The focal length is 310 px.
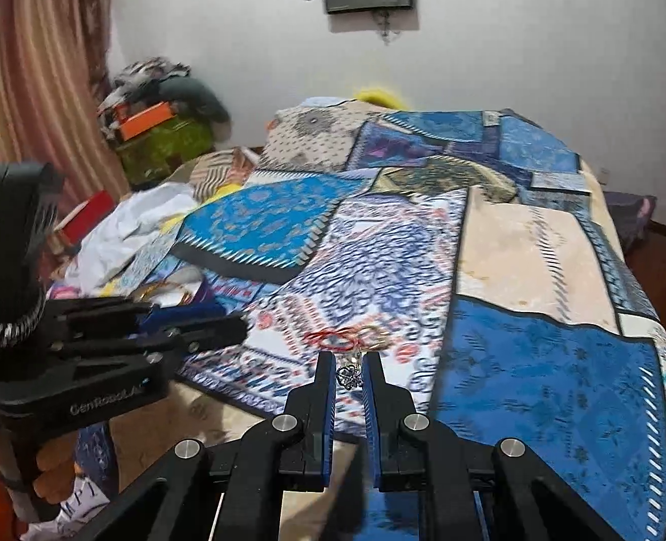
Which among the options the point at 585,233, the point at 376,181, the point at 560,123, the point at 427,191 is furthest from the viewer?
the point at 560,123

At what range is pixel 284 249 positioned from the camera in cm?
36.3

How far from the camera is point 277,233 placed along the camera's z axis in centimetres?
38.3

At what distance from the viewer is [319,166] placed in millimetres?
637

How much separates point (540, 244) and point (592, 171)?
1501mm

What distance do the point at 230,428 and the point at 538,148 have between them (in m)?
0.771

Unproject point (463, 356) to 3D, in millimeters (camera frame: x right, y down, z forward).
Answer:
(84, 54, 182)

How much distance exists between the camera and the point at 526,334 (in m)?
0.190

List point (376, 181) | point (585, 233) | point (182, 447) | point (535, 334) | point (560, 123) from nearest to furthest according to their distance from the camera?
point (182, 447) < point (535, 334) < point (585, 233) < point (376, 181) < point (560, 123)

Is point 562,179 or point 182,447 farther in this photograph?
point 562,179

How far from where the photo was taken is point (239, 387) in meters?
0.181

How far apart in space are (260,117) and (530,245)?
1685 mm

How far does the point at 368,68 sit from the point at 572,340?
4.873 ft

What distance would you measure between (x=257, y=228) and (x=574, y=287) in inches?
14.70

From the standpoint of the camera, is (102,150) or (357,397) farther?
(102,150)

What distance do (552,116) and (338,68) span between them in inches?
41.93

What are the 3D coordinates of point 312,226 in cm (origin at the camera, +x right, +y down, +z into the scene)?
(-2.5, -5.4, 37.6)

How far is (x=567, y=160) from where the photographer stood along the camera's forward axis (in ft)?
1.738

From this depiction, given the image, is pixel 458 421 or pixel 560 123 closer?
pixel 458 421

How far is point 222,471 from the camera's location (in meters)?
0.061

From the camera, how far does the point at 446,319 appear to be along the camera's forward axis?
20.6 cm

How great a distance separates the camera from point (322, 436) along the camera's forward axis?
7.3 cm

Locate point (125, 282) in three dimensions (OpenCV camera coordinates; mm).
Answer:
(-329, 16, 415)
